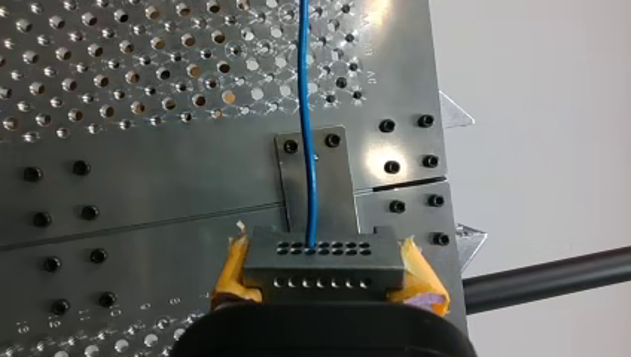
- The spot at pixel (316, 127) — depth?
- Approximately 319 mm.
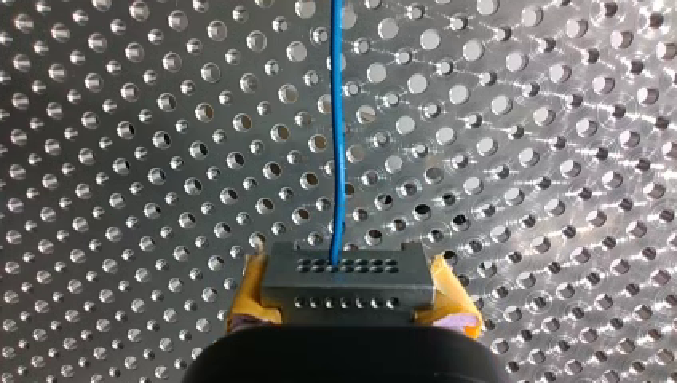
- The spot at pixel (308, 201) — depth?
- Approximately 252 mm.
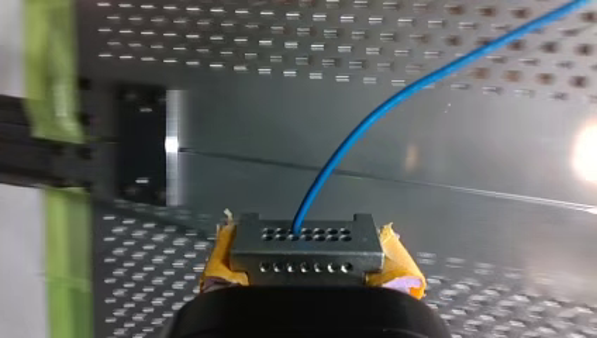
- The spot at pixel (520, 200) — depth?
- Approximately 293 mm.
